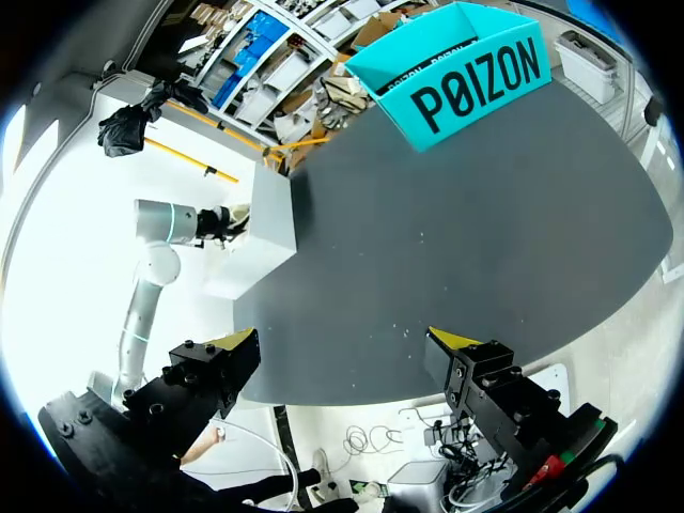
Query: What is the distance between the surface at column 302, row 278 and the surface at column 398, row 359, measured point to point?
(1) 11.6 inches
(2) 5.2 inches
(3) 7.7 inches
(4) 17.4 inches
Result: 1
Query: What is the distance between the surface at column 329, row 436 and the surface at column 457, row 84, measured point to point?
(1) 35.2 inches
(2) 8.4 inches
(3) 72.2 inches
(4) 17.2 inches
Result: 3
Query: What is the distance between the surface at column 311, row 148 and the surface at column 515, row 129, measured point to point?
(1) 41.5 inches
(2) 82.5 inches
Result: 2
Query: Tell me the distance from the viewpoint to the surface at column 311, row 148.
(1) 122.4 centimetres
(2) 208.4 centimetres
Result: 2
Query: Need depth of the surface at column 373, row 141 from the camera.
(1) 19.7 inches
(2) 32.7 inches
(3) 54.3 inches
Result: 1
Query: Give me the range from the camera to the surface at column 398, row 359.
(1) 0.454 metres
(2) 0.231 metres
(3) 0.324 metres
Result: 3
